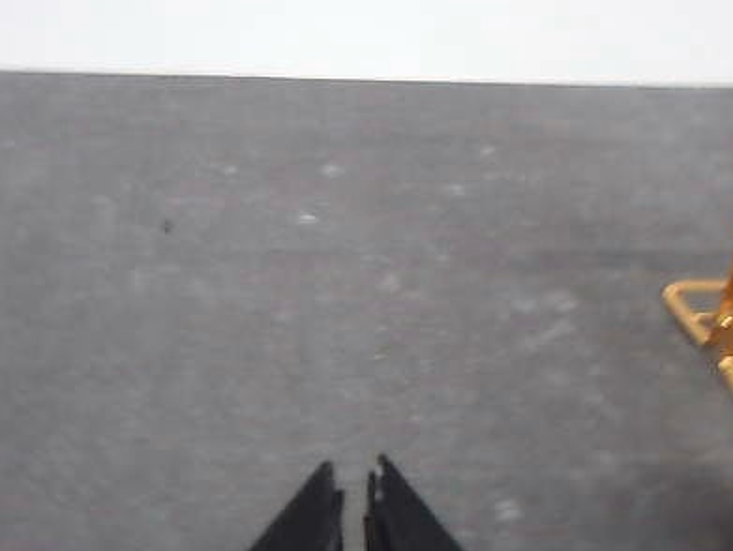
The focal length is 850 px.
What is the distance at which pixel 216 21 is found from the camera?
676 mm

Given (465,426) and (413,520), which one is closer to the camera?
(413,520)

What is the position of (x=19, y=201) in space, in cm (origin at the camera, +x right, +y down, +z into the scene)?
(-19.5, -4.2, 47.7)

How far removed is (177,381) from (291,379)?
0.046 m

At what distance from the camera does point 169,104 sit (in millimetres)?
634

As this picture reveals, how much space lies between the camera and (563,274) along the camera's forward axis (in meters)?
0.442

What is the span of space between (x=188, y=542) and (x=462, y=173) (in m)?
0.338

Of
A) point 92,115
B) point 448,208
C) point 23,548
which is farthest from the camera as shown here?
point 92,115

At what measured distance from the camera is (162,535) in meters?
0.274

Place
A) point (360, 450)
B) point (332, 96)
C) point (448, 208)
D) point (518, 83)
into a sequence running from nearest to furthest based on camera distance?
point (360, 450) → point (448, 208) → point (332, 96) → point (518, 83)

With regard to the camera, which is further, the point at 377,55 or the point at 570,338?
the point at 377,55

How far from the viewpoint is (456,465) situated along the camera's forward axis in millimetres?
311

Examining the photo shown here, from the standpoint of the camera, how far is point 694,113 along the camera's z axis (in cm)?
67.9

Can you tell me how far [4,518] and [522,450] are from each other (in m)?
0.182

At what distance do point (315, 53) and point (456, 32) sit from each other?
0.378ft

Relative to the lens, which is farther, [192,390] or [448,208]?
[448,208]

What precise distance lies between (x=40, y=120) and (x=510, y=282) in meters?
0.358

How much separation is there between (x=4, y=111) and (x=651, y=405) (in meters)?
0.481

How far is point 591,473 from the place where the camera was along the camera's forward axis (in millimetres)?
312

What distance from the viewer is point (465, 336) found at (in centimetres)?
38.6

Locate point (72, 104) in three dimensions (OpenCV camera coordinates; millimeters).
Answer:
(-215, -125, 623)

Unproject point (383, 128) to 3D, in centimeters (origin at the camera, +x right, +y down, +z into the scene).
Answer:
(1.2, -10.7, 61.7)

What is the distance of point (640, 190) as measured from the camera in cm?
54.3
